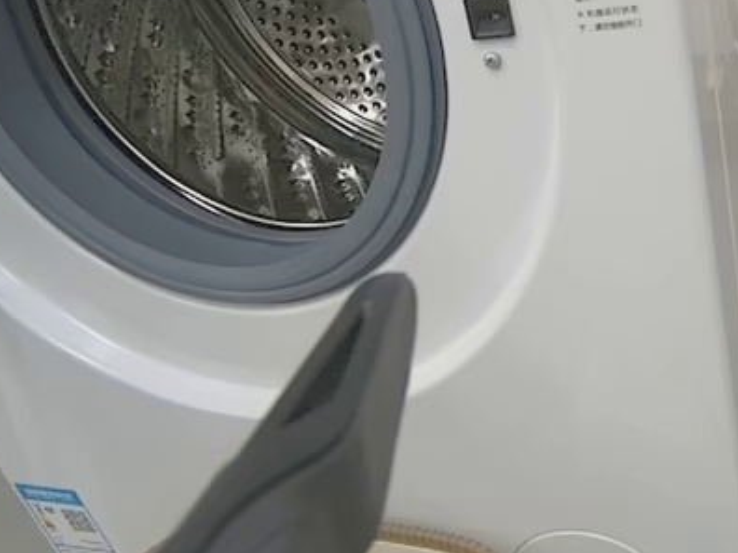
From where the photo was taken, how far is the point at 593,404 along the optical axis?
1.623ft

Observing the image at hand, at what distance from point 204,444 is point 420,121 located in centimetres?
29.9

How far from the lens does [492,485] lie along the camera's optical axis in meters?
0.567

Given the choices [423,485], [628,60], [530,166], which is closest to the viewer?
[628,60]

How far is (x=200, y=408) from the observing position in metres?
0.634

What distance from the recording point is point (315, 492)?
0.259ft

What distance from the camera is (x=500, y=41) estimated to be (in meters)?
0.413

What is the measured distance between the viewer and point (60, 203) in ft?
1.974

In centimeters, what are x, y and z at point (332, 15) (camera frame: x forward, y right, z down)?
(81.0, -3.4, -22.9)

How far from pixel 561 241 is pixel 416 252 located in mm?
97

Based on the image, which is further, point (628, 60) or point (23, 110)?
point (23, 110)

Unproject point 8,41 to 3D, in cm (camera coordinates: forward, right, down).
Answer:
(59.0, -21.5, -14.3)

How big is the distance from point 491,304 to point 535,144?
10.5cm

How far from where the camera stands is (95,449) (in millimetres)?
716

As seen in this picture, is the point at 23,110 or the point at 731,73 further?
the point at 23,110

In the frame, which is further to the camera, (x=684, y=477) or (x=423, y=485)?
(x=423, y=485)

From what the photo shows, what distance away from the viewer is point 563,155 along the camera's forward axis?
0.415m

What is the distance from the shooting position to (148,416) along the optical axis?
66.4cm

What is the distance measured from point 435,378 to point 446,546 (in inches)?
4.73

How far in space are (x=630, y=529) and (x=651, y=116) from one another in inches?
10.63

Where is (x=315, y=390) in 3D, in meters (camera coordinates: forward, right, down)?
(0.090, -0.005, 0.010)

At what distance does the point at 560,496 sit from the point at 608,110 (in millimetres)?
256

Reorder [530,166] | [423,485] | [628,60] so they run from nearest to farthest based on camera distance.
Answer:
[628,60]
[530,166]
[423,485]
